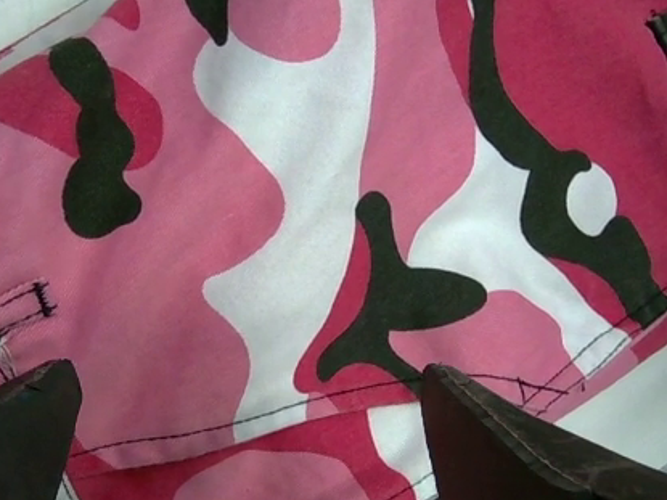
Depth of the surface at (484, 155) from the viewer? 234 mm
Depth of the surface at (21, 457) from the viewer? 110 mm
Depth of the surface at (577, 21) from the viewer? 255 mm
